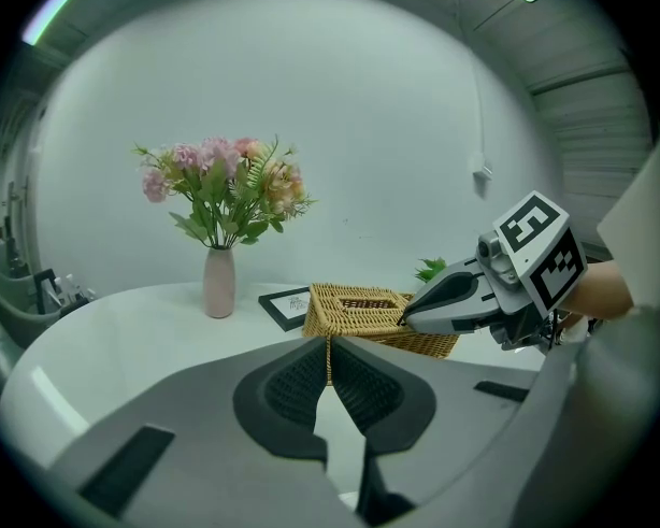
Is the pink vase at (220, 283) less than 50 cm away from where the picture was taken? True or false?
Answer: True
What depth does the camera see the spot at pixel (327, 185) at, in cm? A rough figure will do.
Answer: It's roughly 44 cm from the lens.
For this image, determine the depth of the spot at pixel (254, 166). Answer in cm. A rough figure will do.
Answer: The camera is 20 cm from the spot at pixel (254, 166).
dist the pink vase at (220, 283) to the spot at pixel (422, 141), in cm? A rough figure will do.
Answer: Estimated: 73 cm.
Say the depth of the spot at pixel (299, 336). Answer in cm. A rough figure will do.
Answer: The camera is 29 cm from the spot at pixel (299, 336).
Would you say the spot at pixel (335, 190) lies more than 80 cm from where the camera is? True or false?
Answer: False
